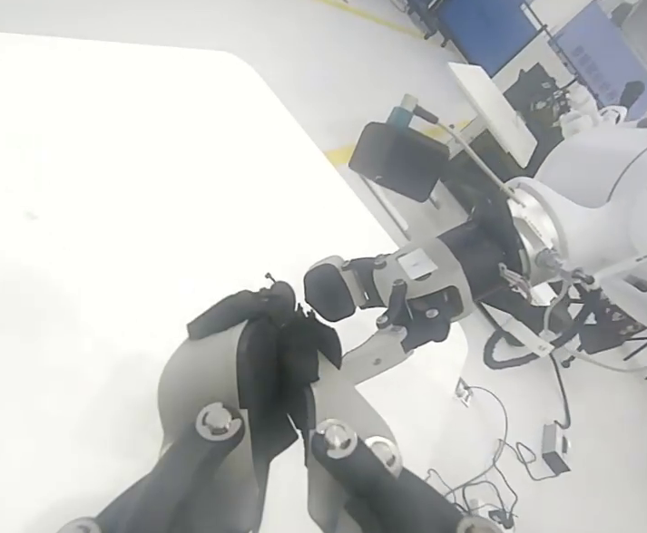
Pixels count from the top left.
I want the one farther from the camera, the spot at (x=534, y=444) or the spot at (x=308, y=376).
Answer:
spot at (x=534, y=444)
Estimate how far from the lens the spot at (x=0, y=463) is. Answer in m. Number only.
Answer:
0.195
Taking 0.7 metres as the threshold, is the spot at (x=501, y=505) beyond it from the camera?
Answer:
yes
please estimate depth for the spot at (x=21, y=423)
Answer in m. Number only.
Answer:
0.214
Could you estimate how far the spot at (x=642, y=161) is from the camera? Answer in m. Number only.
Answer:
0.280
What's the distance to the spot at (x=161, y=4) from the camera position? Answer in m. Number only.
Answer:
2.041
